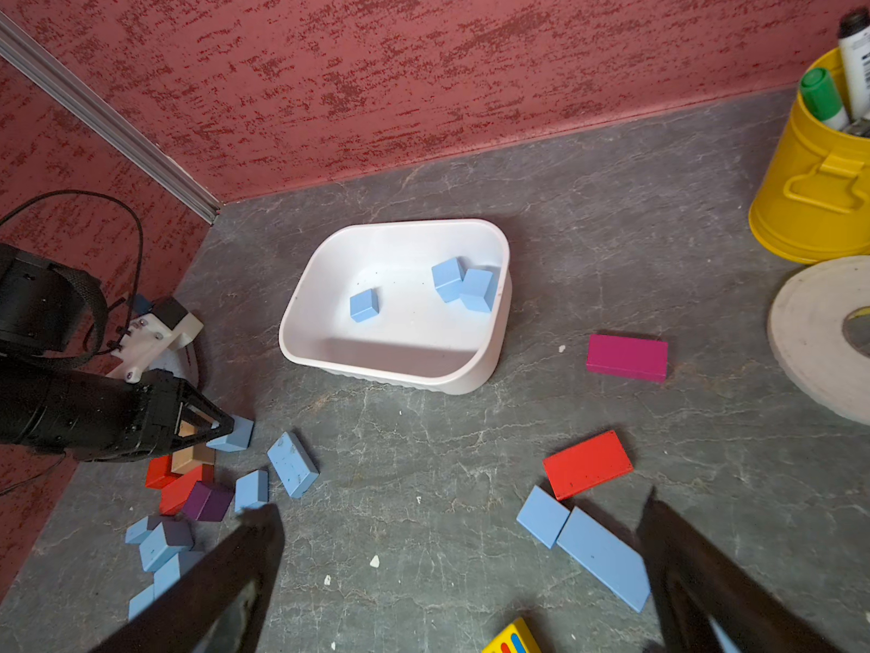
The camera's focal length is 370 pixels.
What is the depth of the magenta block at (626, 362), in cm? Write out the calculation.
Real span ≈ 3.2 cm
Opposite edges: (625, 377), (630, 337)
Span in pixels = √((630 − 625)² + (377 − 337)²) = 40 px
Depth = focal length × real span / span in pixels = 370 × 3.2 / 40 = 29.6 cm
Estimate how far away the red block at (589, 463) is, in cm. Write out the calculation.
Real span ≈ 5.9 cm
Opposite edges: (550, 480), (623, 449)
Span in pixels = √((623 − 550)² + (480 − 449)²) = 79 px
Depth = focal length × real span / span in pixels = 370 × 5.9 / 79 = 27.6 cm
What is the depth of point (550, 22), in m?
0.39
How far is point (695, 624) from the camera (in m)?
0.08
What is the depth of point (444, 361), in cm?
37.8
